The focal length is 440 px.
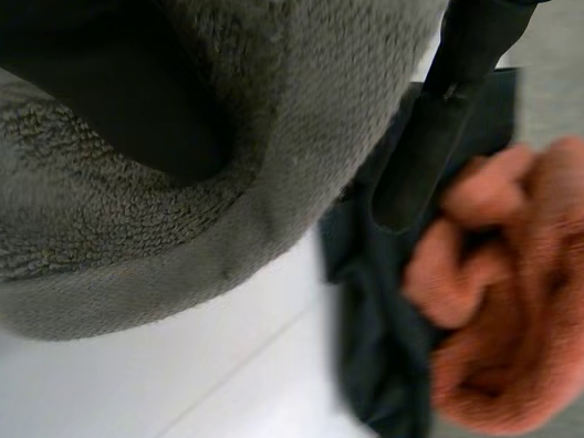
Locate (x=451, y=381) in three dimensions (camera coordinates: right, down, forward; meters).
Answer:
(0.099, 0.100, 0.275)

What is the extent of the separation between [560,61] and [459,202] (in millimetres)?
445

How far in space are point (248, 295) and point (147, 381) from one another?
66 mm

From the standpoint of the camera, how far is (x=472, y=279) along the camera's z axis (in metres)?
0.252

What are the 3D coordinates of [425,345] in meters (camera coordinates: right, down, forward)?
(0.081, 0.077, 0.271)

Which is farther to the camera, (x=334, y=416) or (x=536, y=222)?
(x=334, y=416)

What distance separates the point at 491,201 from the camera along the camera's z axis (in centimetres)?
24.6

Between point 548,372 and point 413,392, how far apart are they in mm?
79

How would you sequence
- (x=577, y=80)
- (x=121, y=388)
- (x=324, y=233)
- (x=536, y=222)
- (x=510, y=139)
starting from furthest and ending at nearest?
(x=577, y=80) > (x=510, y=139) > (x=324, y=233) > (x=536, y=222) > (x=121, y=388)

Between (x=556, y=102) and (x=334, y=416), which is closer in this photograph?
(x=334, y=416)

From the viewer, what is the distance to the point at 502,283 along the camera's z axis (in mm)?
252

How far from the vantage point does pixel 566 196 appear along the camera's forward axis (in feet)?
0.728

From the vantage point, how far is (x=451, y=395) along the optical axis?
273 mm

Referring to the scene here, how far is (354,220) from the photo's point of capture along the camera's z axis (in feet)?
0.865

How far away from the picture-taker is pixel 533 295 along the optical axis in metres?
0.235

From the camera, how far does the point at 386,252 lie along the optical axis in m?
0.258

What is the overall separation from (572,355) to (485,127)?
16.6 cm

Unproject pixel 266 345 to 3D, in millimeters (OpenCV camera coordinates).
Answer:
(-14, 69, 238)

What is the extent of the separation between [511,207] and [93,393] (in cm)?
22.3

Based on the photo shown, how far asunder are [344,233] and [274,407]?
107 millimetres

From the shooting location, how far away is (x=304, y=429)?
0.867 ft

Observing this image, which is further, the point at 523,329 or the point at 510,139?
the point at 510,139

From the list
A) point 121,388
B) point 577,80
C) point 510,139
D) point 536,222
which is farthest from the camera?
point 577,80
